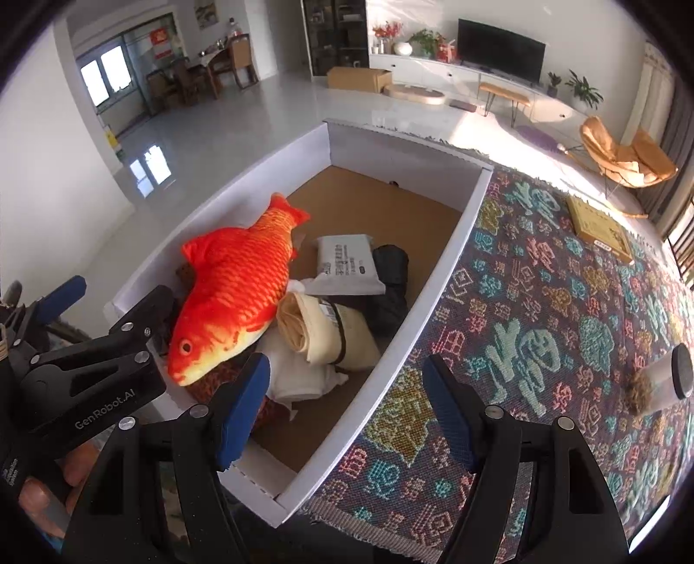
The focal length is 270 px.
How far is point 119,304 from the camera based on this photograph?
23.9cm

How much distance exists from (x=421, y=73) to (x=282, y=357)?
118.26 inches

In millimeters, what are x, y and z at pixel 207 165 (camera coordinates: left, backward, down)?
(1068, -1762, -957)

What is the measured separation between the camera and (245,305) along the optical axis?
210 mm

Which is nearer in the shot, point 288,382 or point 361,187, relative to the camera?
point 288,382

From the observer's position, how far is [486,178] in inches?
12.54

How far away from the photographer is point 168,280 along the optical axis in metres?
0.30

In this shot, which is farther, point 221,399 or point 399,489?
point 399,489

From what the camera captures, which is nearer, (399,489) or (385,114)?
(399,489)

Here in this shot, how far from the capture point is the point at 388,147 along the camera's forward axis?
1.323 ft

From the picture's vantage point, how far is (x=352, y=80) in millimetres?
2159

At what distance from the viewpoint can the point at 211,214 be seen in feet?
1.07

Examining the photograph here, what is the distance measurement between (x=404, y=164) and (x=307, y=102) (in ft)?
8.10

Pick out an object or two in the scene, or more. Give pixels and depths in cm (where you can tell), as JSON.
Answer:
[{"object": "dark cap", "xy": [682, 372]}, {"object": "white packet", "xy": [347, 260], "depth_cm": 31.3}, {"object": "black bag", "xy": [390, 277], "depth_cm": 30.8}, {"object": "flat yellow box", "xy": [598, 225]}, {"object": "patterned woven cloth", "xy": [542, 303], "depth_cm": 31.7}, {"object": "cream roll", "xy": [321, 329], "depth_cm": 23.1}]

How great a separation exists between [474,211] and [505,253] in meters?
0.14

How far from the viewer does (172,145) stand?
7.128ft

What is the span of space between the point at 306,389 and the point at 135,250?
5.759 ft

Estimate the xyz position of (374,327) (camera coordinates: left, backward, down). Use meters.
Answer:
(-0.035, -0.292, 0.045)
